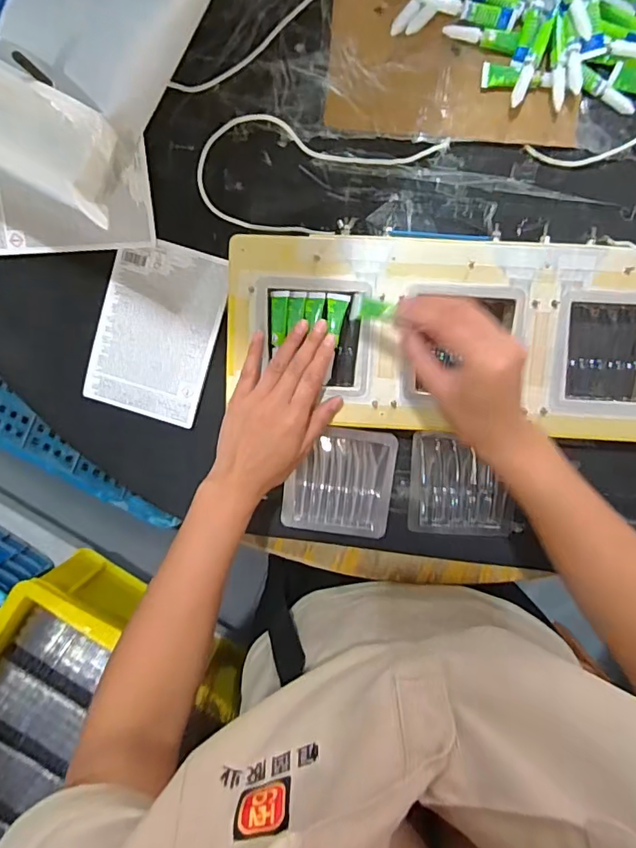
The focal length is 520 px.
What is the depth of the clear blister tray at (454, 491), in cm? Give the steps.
Endpoints: (408, 504), (515, 505)
Real size ≈ 10.6 cm
Size in pixels = √((515 − 408)² + (505 − 504)²) = 107 px
Depth = focal length × real size ÷ size in pixels = 520 × 10.6 ÷ 107 = 51.5 cm
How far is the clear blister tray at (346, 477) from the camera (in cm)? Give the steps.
Endpoints: (283, 486), (390, 499)
Real size ≈ 10.6 cm
Size in pixels = √((390 − 283)² + (499 − 486)²) = 108 px
Depth = focal length × real size ÷ size in pixels = 520 × 10.6 ÷ 108 = 51.0 cm
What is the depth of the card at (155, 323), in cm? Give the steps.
Endpoints: (177, 245), (132, 413)
Real size ≈ 17.3 cm
Size in pixels = √((177 − 132)² + (413 − 245)²) = 174 px
Depth = focal length × real size ÷ size in pixels = 520 × 17.3 ÷ 174 = 51.7 cm
